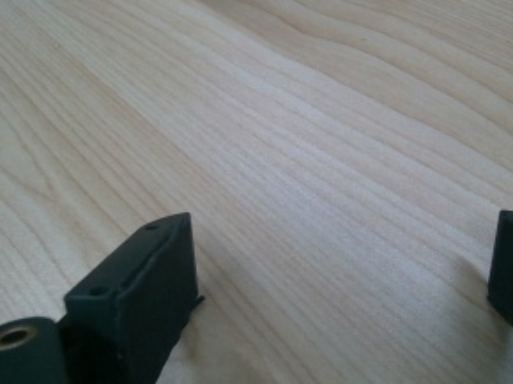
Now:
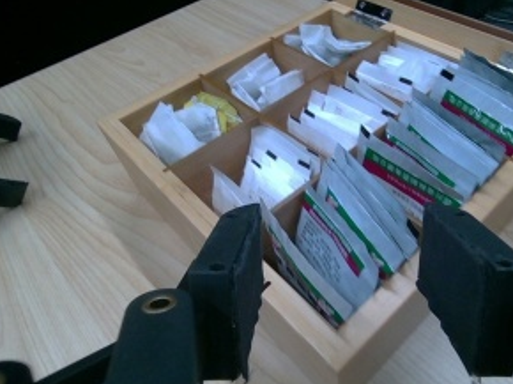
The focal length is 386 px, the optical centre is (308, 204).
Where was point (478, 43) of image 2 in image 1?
out of view
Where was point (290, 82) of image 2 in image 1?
out of view
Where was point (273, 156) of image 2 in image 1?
out of view
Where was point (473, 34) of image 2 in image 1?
out of view
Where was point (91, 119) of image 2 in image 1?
out of view
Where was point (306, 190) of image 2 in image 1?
out of view
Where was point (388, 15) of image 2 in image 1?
out of view
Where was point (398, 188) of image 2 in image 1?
out of view
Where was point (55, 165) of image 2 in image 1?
out of view
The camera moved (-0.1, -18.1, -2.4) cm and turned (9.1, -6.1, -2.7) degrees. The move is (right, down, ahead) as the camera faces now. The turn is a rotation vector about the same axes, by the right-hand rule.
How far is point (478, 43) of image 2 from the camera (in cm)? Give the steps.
Same point in image 1: out of view, so can't triangulate
Depth by eye ≈ 27.7 cm
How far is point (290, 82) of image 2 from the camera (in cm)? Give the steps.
Same point in image 1: out of view, so can't triangulate
Depth by eye ≈ 29.4 cm
